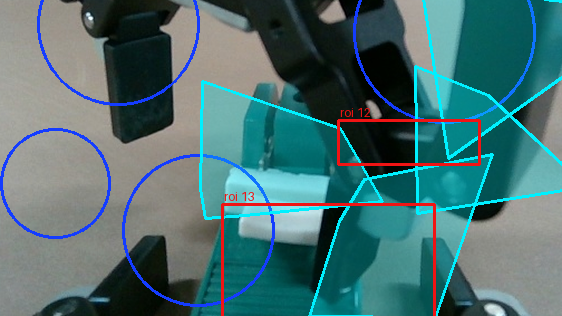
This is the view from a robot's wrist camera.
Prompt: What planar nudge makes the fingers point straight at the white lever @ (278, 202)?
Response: left 0 centimeters / up 4 centimeters

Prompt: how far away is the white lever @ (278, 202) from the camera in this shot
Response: 12 centimeters

